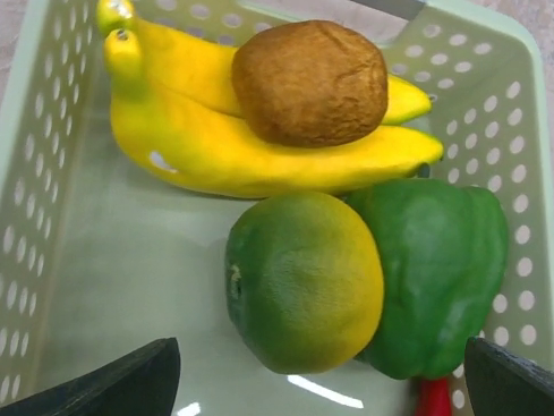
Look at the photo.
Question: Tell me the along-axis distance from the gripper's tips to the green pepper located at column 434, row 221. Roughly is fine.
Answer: 7 centimeters

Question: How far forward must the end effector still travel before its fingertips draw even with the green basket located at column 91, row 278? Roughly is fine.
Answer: 6 centimeters

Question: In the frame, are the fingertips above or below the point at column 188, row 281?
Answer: below

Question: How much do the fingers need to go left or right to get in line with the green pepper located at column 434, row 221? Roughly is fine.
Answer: right 5 centimeters

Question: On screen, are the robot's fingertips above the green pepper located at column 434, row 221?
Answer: no

